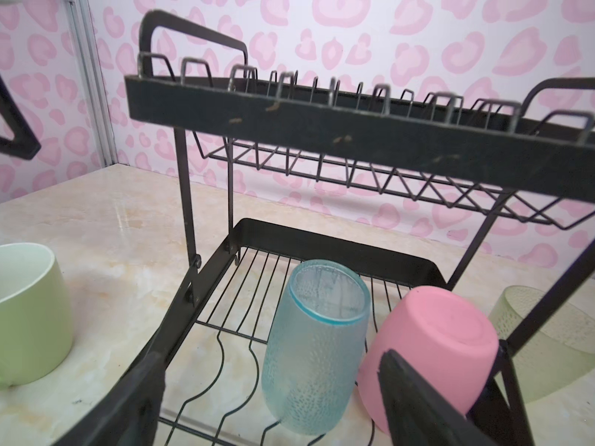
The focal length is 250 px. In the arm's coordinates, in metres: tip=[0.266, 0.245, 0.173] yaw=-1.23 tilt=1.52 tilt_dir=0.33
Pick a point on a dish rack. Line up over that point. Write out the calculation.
Dish rack: pixel (301, 123)
Going straight down, the gripper lands: below the picture
Gap right in the picture ≈ 0.010 m
Gap up in the picture ≈ 0.051 m
Picture right, in the arm's axes = (cos(yaw), sin(yaw)) = (cos(-1.23), sin(-1.23)) = (0.334, -0.942)
Picture up, in the arm's axes = (-sin(yaw), cos(yaw)) = (0.942, 0.334)
Move = gap right × picture right + gap up × picture up = 0.010 × (0.334, -0.942) + 0.051 × (0.942, 0.334) = (0.051, 0.008) m
New position = tip + move = (0.266, 0.245) + (0.051, 0.008) = (0.317, 0.253) m
Distance to move = √(0.051² + 0.008²) = 0.052 m
Already lined up (within 0.02 m)? 0.052 ≥ 0.02, so no
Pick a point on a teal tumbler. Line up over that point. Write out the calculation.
Teal tumbler: pixel (312, 348)
Going straight down, the gripper lands: below the picture
Gap right in the picture ≈ 0.034 m
Gap up in the picture ≈ 0.047 m
Picture right, in the arm's axes = (cos(yaw), sin(yaw)) = (cos(-1.23), sin(-1.23)) = (0.334, -0.942)
Picture up, in the arm's axes = (-sin(yaw), cos(yaw)) = (0.942, 0.334)
Move = gap right × picture right + gap up × picture up = 0.034 × (0.334, -0.942) + 0.047 × (0.942, 0.334) = (0.056, -0.016) m
New position = tip + move = (0.266, 0.245) + (0.056, -0.016) = (0.322, 0.229) m
Distance to move = √(0.056² + (-0.016)²) = 0.058 m
Already lined up (within 0.02 m)? 0.058 ≥ 0.02, so no
